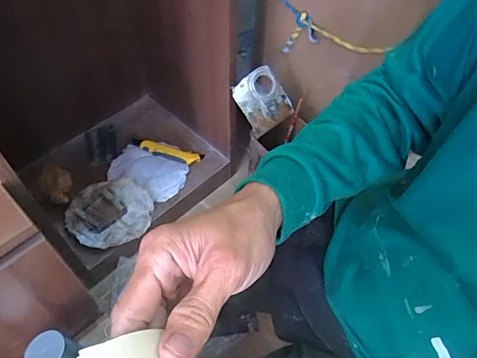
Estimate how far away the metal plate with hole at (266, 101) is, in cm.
78.4
